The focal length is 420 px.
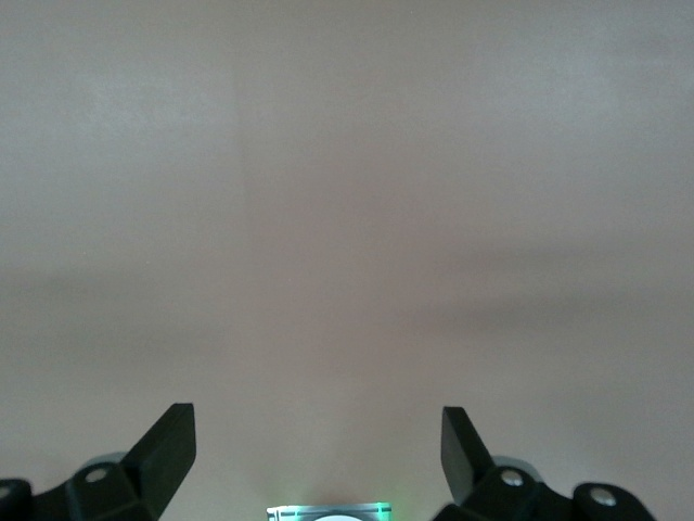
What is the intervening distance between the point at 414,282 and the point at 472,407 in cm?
21.6

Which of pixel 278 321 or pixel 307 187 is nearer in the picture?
pixel 307 187

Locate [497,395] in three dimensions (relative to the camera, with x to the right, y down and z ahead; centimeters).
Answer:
(21.8, 19.7, 61.8)

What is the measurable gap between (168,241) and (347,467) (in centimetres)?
42.7

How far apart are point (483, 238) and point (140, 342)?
0.497 m

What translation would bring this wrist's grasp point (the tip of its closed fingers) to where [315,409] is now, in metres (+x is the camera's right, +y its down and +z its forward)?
(-0.041, 0.158, 0.455)

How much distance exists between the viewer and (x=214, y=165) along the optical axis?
53.3 centimetres

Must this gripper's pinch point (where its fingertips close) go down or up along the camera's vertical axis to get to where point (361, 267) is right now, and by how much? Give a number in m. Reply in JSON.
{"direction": "up", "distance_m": 0.053}

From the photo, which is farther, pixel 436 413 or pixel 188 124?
pixel 436 413

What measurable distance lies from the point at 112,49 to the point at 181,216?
21.2 centimetres

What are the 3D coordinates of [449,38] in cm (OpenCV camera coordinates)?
(12.0, -26.9, 50.1)

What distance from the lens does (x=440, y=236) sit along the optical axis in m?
0.559

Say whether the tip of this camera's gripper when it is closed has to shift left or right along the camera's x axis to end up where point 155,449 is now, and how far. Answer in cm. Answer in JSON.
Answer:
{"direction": "left", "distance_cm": 4.5}

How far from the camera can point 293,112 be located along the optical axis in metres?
0.518

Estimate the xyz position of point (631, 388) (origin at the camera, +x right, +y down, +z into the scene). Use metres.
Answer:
(0.419, 0.187, 0.618)

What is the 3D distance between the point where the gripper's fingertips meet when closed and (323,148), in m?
0.419

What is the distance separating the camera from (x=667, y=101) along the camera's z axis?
0.521m

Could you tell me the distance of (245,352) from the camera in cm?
59.5

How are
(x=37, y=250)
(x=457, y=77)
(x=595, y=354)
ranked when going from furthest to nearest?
(x=595, y=354) → (x=37, y=250) → (x=457, y=77)

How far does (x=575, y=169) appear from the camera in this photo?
540 mm

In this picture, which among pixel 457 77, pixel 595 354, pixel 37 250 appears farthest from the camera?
pixel 595 354

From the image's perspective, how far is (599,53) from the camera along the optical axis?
507 millimetres

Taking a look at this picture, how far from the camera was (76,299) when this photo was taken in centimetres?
57.3

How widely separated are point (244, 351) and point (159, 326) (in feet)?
0.401

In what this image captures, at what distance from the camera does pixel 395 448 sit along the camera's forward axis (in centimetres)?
63.7

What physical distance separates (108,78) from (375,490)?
686 millimetres

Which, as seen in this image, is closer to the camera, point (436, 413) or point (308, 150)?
point (308, 150)
